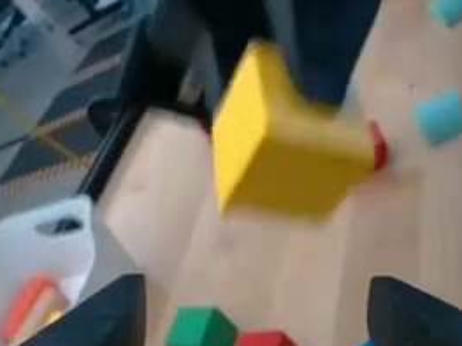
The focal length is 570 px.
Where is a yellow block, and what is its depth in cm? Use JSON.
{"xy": [294, 157], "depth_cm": 13.2}
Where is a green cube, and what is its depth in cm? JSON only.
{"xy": [202, 332], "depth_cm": 34.5}
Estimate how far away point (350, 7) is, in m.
0.15
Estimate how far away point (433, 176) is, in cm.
36.4
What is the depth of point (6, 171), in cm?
354.4
